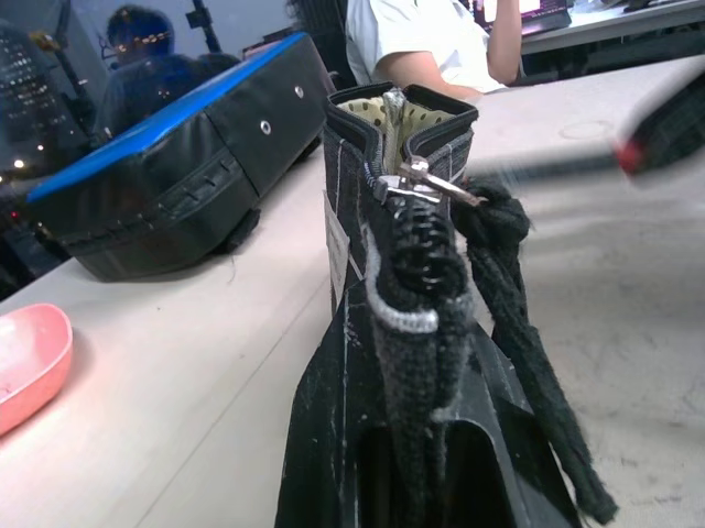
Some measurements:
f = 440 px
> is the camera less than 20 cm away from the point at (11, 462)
no
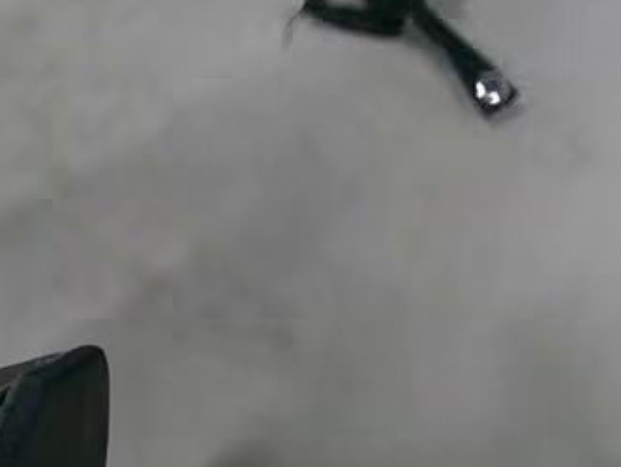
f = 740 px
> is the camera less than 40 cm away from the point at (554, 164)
yes
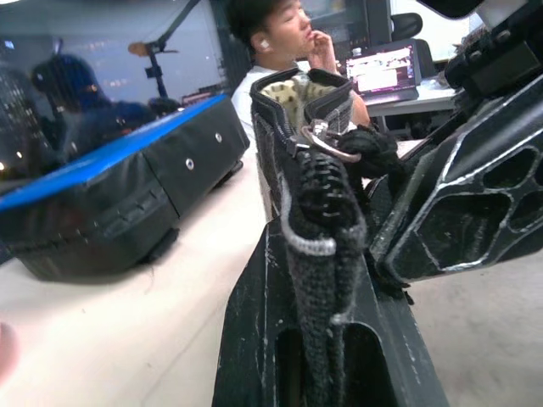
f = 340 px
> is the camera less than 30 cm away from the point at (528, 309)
yes
